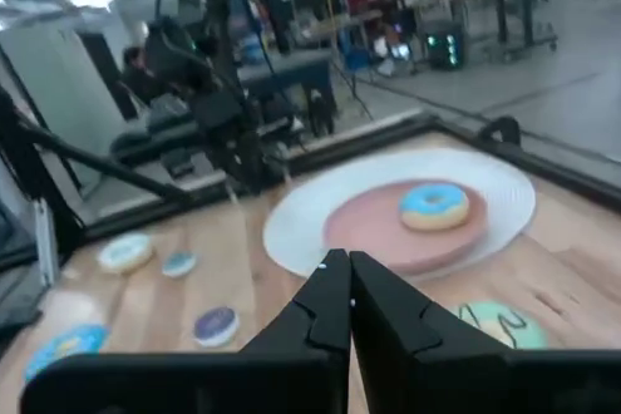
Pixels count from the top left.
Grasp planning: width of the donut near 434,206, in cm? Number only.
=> 7.7
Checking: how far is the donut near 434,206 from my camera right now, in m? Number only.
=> 0.473
